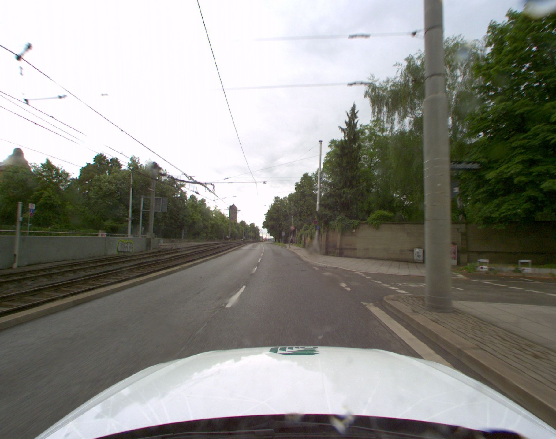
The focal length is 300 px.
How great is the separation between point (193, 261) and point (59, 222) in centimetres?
3391

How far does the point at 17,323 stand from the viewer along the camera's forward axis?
17.6ft

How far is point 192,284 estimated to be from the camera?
377 inches

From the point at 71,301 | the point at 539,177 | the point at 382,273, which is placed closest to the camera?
the point at 71,301

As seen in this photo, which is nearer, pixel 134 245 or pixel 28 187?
pixel 134 245

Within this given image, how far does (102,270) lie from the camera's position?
44.6 feet

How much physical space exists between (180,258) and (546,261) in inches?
954

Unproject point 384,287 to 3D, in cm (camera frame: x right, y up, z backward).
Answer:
(329, -207, -894)

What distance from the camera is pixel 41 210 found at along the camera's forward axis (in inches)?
1611

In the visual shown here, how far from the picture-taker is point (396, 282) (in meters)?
10.0

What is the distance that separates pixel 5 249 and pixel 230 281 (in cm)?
1072

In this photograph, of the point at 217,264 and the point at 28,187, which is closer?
the point at 217,264

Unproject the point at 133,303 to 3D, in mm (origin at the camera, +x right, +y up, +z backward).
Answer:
(-3343, -1942, -6967)

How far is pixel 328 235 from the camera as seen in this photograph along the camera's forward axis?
82.7ft

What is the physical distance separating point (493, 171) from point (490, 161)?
286 cm

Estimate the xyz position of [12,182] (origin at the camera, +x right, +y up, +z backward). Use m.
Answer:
(-35.06, 4.72, -41.05)

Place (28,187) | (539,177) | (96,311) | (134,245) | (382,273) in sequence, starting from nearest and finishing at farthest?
(96,311), (382,273), (539,177), (134,245), (28,187)

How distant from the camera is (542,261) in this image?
18132 millimetres

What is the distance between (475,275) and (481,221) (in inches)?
213

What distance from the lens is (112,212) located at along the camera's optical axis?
153 ft

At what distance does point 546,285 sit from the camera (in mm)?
9791

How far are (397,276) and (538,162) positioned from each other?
32.1 feet

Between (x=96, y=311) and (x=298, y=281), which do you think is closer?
(x=96, y=311)
